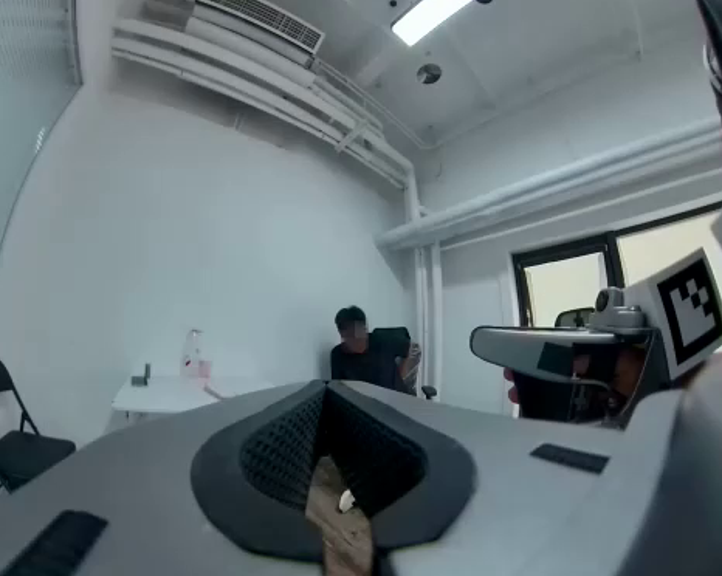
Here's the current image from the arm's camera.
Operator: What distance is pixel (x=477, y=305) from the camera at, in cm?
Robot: Approximately 225.2 cm.
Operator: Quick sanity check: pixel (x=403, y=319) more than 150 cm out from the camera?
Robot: Yes.
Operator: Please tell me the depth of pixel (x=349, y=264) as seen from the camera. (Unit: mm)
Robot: 2307 mm.
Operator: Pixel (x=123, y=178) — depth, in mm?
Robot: About 940 mm from the camera.
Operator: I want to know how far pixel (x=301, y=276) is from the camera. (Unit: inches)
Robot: It's 74.7 in away.
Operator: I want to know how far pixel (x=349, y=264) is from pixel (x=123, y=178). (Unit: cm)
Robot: Roughly 200.7 cm in a straight line.
